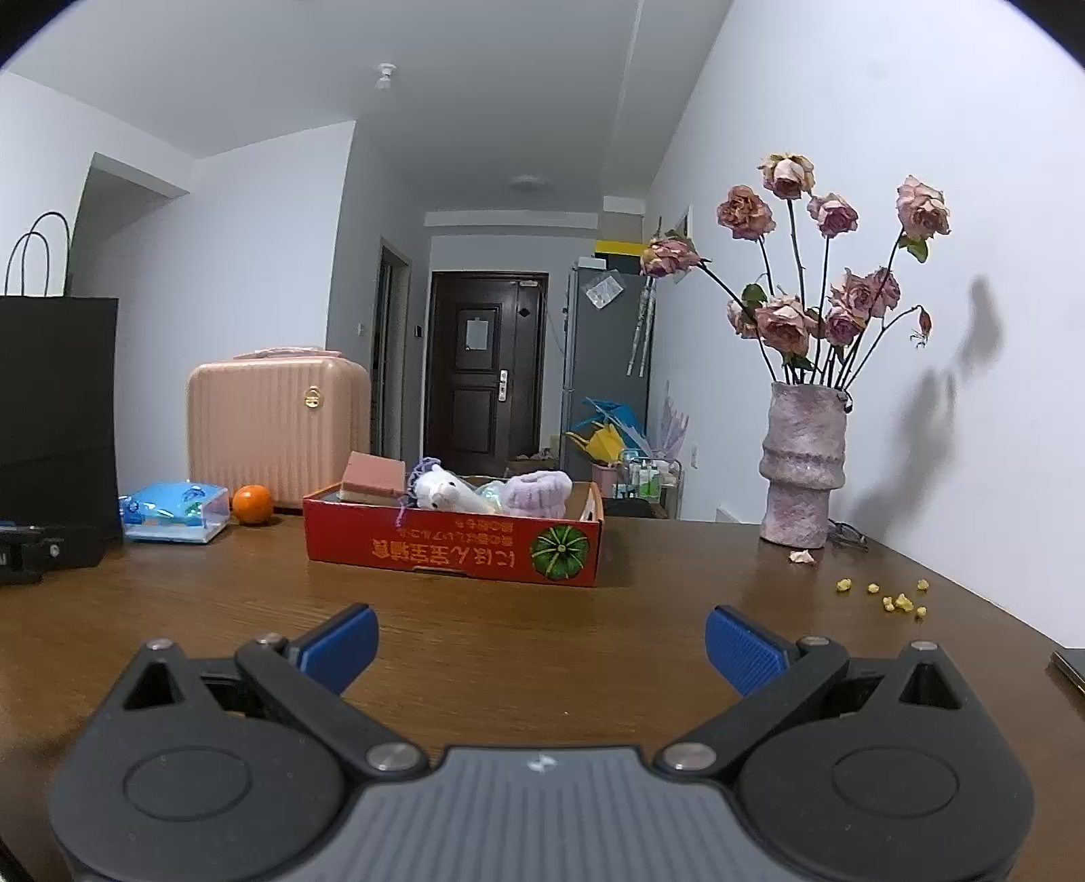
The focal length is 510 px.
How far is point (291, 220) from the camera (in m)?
2.54
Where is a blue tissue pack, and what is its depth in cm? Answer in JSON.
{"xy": [182, 509], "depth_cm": 51.3}
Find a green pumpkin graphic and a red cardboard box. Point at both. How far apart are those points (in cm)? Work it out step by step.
Green pumpkin graphic: pixel (559, 549), depth ≈ 50.0 cm
Red cardboard box: pixel (487, 546), depth ≈ 50.4 cm
Offset across the image ≈ 7.2 cm
Depth offset = 50.4 - 50.0 = 0.4 cm
Straight-line distance = √(offset across the image² + depth offset²) = √(7.2² + 0.4²) = 7.2 cm
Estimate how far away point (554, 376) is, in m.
4.89
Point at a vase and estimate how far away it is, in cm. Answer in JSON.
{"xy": [807, 420], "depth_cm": 63.5}
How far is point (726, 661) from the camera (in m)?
0.12
